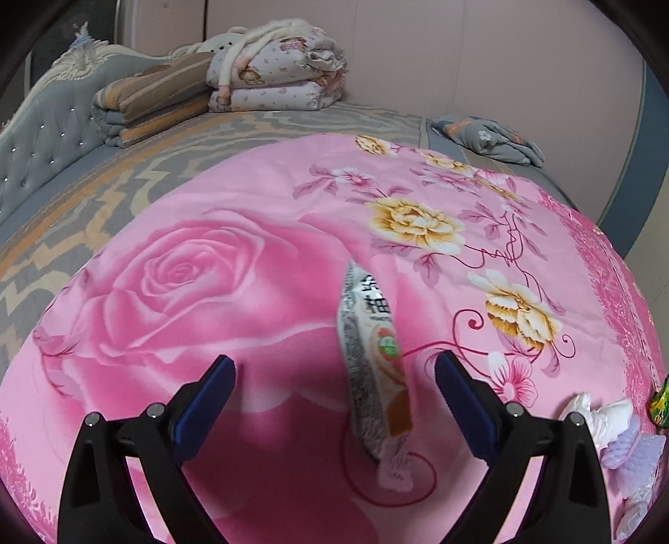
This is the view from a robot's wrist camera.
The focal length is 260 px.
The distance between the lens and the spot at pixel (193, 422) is 67 millimetres.
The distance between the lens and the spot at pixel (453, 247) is 232 millimetres.
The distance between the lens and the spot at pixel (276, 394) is 122 millimetres.
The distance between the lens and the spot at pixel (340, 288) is 179 millimetres.
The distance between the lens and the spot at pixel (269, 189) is 275 millimetres.
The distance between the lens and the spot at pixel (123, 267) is 170 millimetres.
